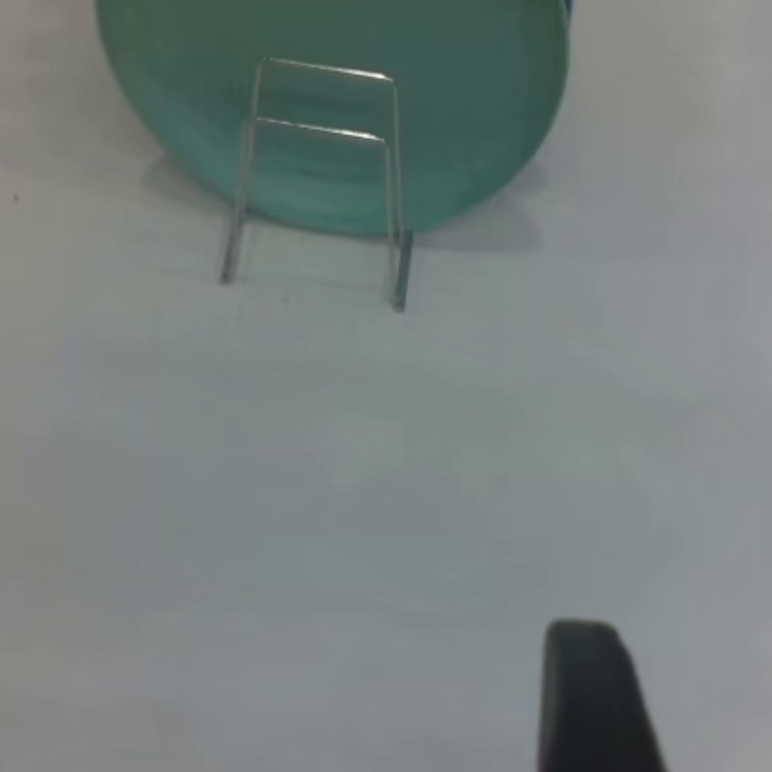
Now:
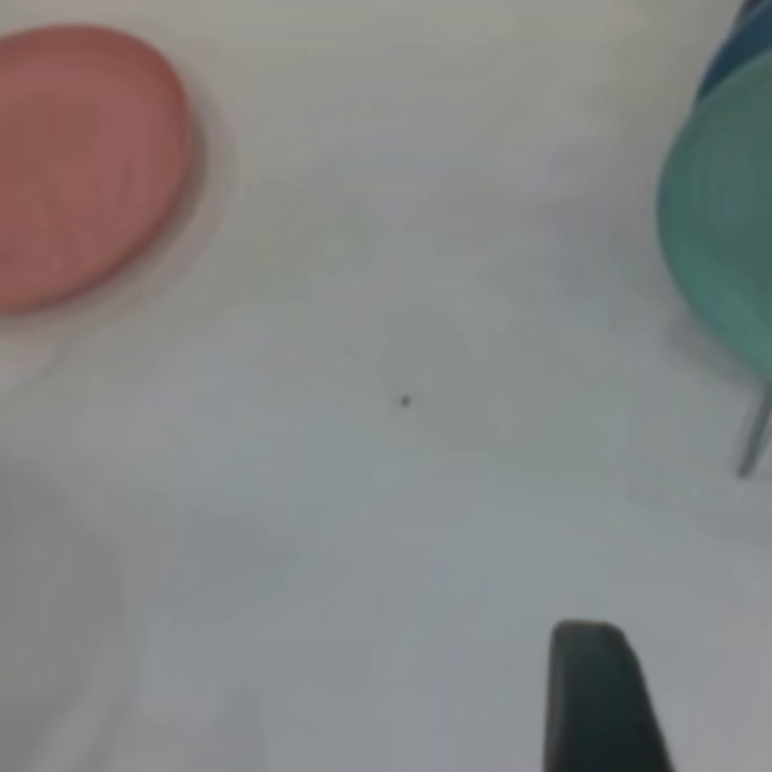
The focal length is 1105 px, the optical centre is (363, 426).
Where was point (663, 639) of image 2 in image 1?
[180, 419]
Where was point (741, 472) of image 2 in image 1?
[224, 280]
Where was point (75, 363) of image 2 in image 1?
out of view
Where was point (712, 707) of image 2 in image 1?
[229, 461]
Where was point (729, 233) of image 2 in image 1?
[170, 59]
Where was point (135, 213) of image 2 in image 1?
out of view
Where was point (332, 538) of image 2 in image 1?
out of view
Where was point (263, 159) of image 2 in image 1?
out of view
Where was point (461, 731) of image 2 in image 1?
[6, 535]
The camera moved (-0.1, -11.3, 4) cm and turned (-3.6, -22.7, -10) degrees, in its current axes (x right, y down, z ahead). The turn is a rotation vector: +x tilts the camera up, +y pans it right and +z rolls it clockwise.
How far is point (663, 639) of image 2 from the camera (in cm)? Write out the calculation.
Match in image 1: (180, 419)
Lens distortion: small
Corrected for the turn = (180, 419) rotated by (3.6, 22.7, 10) degrees = (633, 355)
Disparity in y = 355 - 639 = -284 px
Pixels from centre = 355 - 426 = -71 px
Depth = (focal length · move down - pixels from centre · move ahead) / disparity = (1105 · (-11.3) - (-71) · 4) / (-284) = (-12486.5 - (-284)) / (-284) = -12202.5 / (-284) = 43.0 cm
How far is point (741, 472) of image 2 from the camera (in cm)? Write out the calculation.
Match in image 1: (224, 280)
Lens distortion: small
Corrected for the turn = (224, 280) rotated by (3.6, 22.7, 10) degrees = (705, 218)
Disparity in y = 218 - 472 = -254 px
Pixels from centre = 218 - 426 = -208 px
Depth = (focal length · move down - pixels from centre · move ahead) / disparity = (1105 · (-11.3) - (-208) · 4) / (-254) = (-12486.5 - (-832)) / (-254) = -11654.5 / (-254) = 45.9 cm
